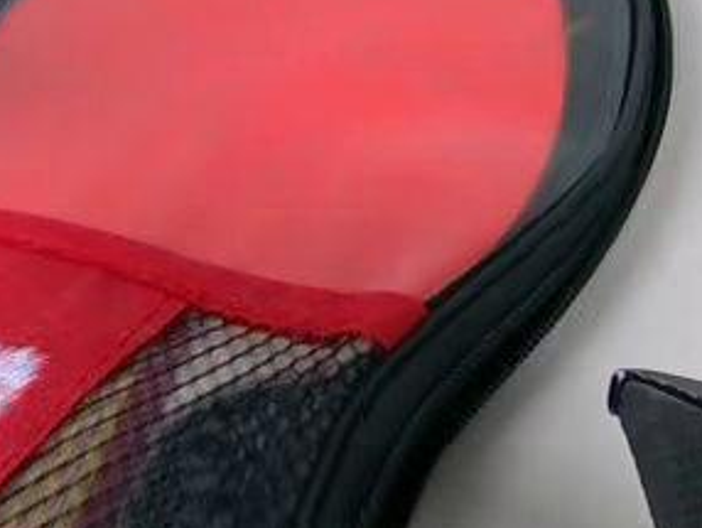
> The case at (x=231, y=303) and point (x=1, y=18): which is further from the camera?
Point (x=1, y=18), I'd say.
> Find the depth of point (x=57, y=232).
About 0.189 m from the camera.
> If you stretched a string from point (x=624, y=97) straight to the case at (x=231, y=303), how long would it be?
About 0.084 m.
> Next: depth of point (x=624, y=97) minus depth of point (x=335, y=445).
Point (x=624, y=97) sits 0.037 m further back.
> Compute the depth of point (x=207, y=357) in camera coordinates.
Point (x=207, y=357) sits about 0.169 m away.
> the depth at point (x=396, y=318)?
0.169 m from the camera.
